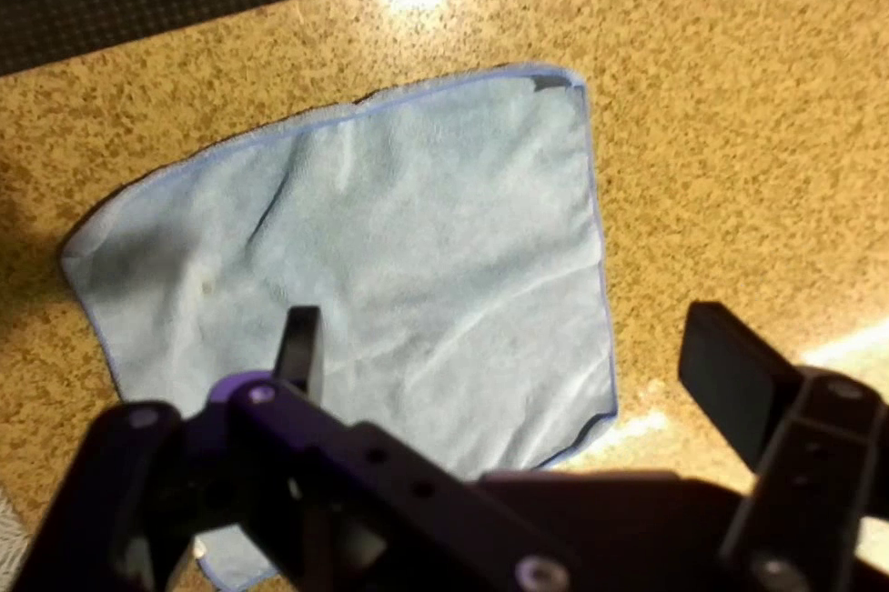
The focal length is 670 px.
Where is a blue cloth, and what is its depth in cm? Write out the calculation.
Position in the image: (413, 247)
Endpoints: (92, 325), (604, 256)
Span in the image = sqrt((604 - 92)**2 + (325 - 256)**2) = 517 px
Actual span ~ 39.6 cm
Distance = focal length * actual span / span in the image = 670 * 39.6 / 517 = 51.3 cm
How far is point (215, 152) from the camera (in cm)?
44.7
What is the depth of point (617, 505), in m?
0.091
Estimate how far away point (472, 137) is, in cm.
49.2
